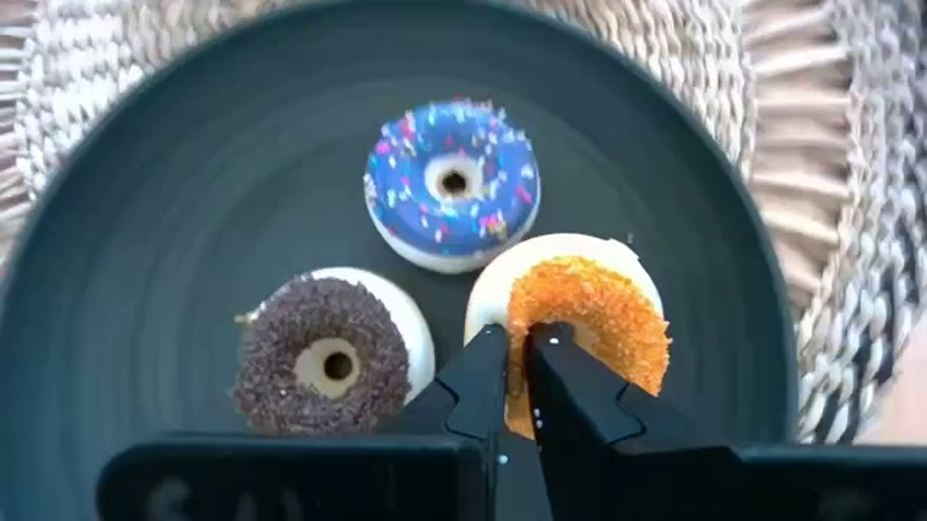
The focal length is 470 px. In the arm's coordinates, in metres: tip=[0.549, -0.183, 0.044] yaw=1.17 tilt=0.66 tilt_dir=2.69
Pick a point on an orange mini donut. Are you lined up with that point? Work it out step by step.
Orange mini donut: at (594, 319)
Spot straight below the gripper: (500, 359)
Error right in the picture ≈ 0.019 m
Error up in the picture ≈ 0.006 m
Picture right, in the arm's axes = (cos(yaw), sin(yaw)) = (cos(1.17), sin(1.17)) = (0.390, 0.921)
Picture up, in the arm's axes = (-sin(yaw), cos(yaw)) = (-0.921, 0.390)
Move = error right × picture right + error up × picture up = 0.019 × (0.390, 0.921) + 0.006 × (-0.921, 0.390) = (0.002, 0.020) m
Goal = tip + move = (0.549, -0.183) + (0.002, 0.020) = (0.551, -0.163) m
Distance to move = √(0.002² + 0.020²) = 0.02010 m
Lined up (within 0.02 m)? 0.02010 ≥ 0.02, so no
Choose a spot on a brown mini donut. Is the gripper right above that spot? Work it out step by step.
Brown mini donut: at (326, 355)
Spot straight below the gripper: (500, 359)
Error right in the picture ≈ -0.044 m
Error up in the picture ≈ 0.000 m
Picture right, in the arm's axes = (cos(yaw), sin(yaw)) = (cos(1.17), sin(1.17)) = (0.390, 0.921)
Picture up, in the arm's axes = (-sin(yaw), cos(yaw)) = (-0.921, 0.390)
Move = error right × picture right + error up × picture up = -0.044 × (0.390, 0.921) + 0.000 × (-0.921, 0.390) = (-0.017, -0.041) m
Goal = tip + move = (0.549, -0.183) + (-0.017, -0.041) = (0.532, -0.224) m
Distance to move = √((-0.017)² + (-0.041)²) = 0.044 m
Lined up (within 0.02 m)? 0.044 ≥ 0.02, so no
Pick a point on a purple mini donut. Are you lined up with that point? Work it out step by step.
Purple mini donut: at (452, 180)
Spot straight below the gripper: (500, 359)
Error right in the picture ≈ -0.014 m
Error up in the picture ≈ 0.048 m
Picture right, in the arm's axes = (cos(yaw), sin(yaw)) = (cos(1.17), sin(1.17)) = (0.390, 0.921)
Picture up, in the arm's axes = (-sin(yaw), cos(yaw)) = (-0.921, 0.390)
Move = error right × picture right + error up × picture up = -0.014 × (0.390, 0.921) + 0.048 × (-0.921, 0.390) = (-0.050, 0.006) m
Goal = tip + move = (0.549, -0.183) + (-0.050, 0.006) = (0.499, -0.177) m
Distance to move = √((-0.050)² + 0.006²) = 0.050 m
Lined up (within 0.02 m)? 0.050 ≥ 0.02, so no
